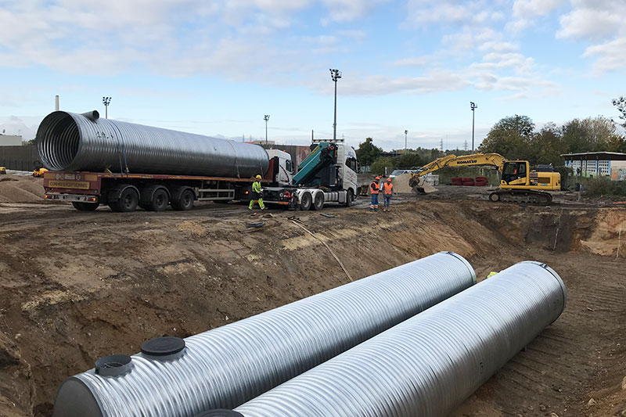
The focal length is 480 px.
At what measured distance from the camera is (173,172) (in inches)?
781

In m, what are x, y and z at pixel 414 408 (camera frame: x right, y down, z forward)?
(1.14, 2.24, 5.40)

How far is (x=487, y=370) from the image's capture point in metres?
7.25

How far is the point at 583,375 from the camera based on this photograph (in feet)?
30.0

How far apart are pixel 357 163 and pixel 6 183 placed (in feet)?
65.0

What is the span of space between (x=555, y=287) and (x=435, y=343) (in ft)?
16.5

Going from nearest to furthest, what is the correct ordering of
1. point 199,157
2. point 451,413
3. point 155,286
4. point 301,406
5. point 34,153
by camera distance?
1. point 301,406
2. point 451,413
3. point 155,286
4. point 199,157
5. point 34,153

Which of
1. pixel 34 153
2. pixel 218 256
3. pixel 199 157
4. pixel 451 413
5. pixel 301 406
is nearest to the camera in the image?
pixel 301 406

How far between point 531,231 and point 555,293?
15.4 m

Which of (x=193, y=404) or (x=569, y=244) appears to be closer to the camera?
(x=193, y=404)

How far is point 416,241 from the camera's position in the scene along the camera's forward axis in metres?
19.8

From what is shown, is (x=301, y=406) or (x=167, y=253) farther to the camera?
(x=167, y=253)

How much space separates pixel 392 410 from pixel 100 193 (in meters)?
14.9

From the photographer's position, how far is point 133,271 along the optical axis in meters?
10.1

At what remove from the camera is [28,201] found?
80.6ft

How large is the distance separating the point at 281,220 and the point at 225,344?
11.2 m

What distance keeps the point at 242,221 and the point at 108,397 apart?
37.1ft

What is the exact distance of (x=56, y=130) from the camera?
17.3 meters

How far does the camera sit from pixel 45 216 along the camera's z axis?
632 inches

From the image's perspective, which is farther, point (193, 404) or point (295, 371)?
point (295, 371)

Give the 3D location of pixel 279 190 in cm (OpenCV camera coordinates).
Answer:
(-152, -82, 2203)

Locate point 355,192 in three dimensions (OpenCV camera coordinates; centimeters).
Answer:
(236, -87, 2666)

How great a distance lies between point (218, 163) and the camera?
71.4 feet
